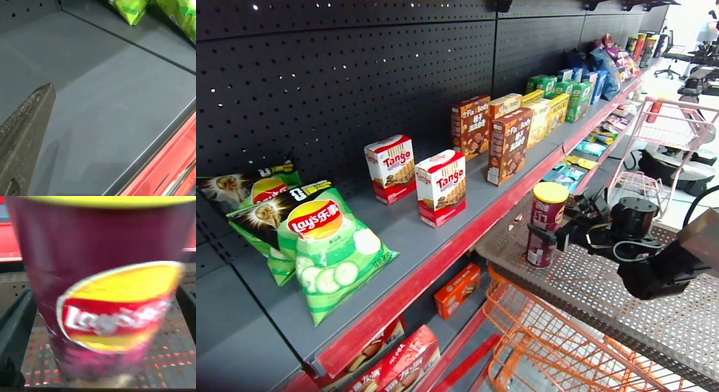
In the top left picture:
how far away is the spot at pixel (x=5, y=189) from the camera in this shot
The camera is separated from the spot at pixel (x=5, y=189) by 3.0 in.
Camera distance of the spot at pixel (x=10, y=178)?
The distance from the camera to the spot at pixel (x=10, y=178) is 3.1 in.
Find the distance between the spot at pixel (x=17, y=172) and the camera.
From the viewpoint of this photo, the spot at pixel (x=17, y=172) is 3.3 in away.
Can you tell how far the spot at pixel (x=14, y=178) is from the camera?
In this image, the depth of the spot at pixel (x=14, y=178) is roughly 3.2 in.
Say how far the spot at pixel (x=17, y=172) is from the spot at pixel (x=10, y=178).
The real-world distance between the spot at pixel (x=17, y=172) and the spot at pixel (x=10, y=178) is approximately 0.2 in.
